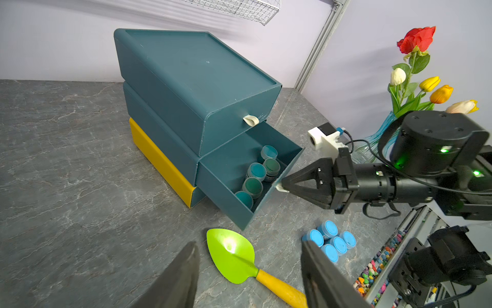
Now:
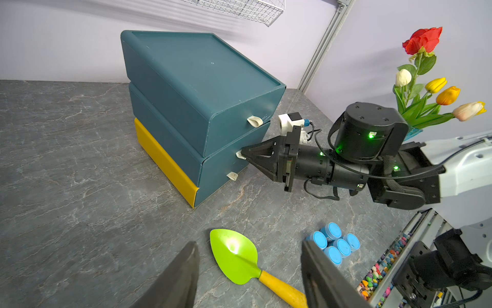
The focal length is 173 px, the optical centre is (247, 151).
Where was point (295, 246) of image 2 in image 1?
[292, 245]
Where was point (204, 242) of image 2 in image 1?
[200, 242]
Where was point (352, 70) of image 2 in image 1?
[348, 70]
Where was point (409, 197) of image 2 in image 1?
moved
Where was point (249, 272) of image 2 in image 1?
[246, 272]
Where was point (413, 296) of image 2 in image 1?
[408, 292]
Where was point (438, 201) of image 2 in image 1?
moved
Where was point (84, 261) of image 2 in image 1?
[78, 263]
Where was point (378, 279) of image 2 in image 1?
[374, 276]
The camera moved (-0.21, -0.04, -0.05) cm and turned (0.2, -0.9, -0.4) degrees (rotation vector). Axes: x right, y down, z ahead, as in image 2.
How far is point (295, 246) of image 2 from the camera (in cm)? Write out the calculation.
In image 1: (292, 245)
Lens distortion: small, but non-square pixels can throw off triangulation
Estimated depth ≈ 37.1 cm
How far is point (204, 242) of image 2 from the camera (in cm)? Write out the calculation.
In image 1: (200, 242)
Lens distortion: small, but non-square pixels can throw off triangulation
Estimated depth ≈ 31.8 cm
